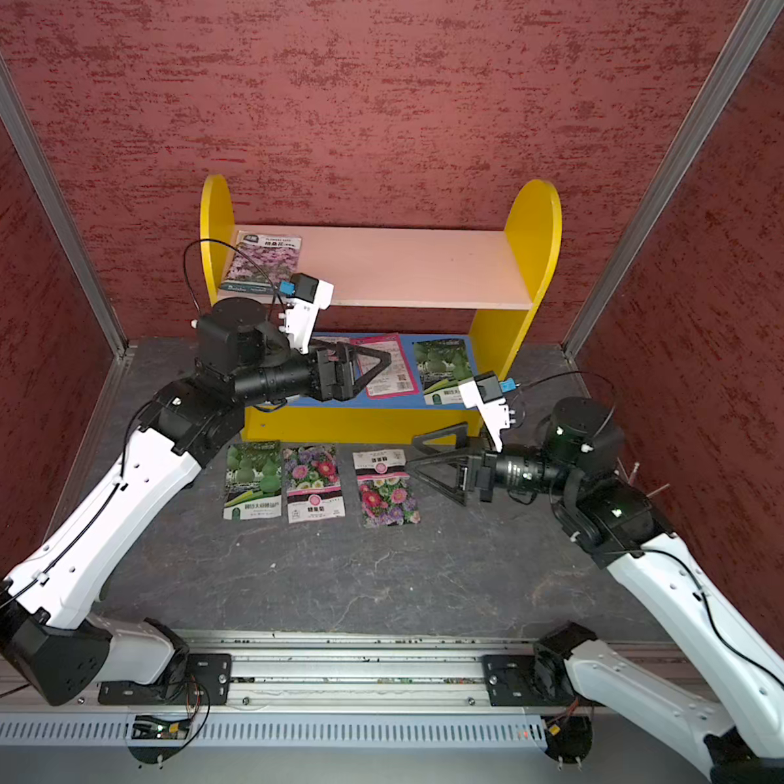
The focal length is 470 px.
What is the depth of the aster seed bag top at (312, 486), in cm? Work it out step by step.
True size ≈ 11.3 cm
Opposite edges: (285, 491), (339, 481)
Size in pixels = sqrt((339 - 285)^2 + (491 - 481)^2) = 55 px
Depth = focal length * true size / size in pixels = 470 * 11.3 / 55 = 96.6 cm
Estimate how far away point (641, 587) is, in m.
0.472
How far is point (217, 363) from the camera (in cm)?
47.9
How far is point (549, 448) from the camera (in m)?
0.535
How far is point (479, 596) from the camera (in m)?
0.843
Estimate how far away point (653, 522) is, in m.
0.493
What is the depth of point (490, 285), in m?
0.760
